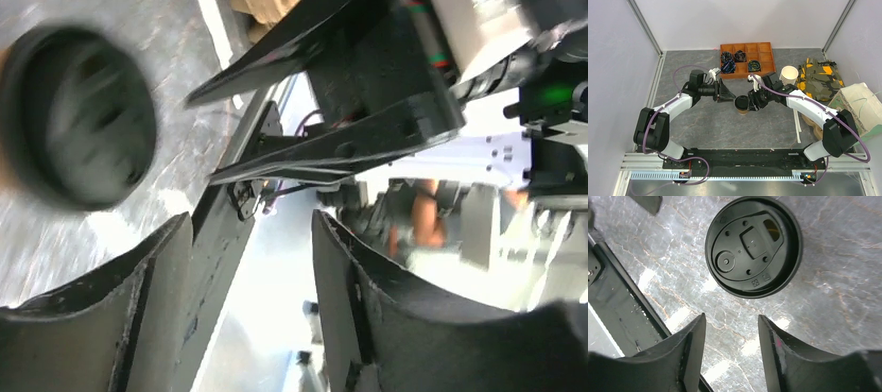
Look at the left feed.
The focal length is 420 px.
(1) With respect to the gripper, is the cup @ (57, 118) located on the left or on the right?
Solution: left
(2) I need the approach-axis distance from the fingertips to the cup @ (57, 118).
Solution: 1.4 in
